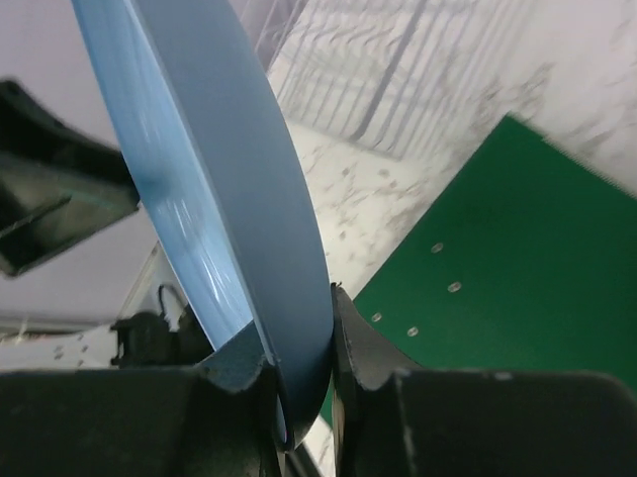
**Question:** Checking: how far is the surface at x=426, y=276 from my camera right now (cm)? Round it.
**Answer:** 33 cm

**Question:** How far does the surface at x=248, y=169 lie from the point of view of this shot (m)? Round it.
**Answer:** 0.08 m

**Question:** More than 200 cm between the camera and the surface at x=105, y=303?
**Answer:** no

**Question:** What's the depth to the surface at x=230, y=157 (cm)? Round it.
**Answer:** 8 cm

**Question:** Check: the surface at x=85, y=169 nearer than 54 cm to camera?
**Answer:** yes

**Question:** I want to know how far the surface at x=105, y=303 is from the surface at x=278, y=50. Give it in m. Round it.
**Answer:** 0.65 m

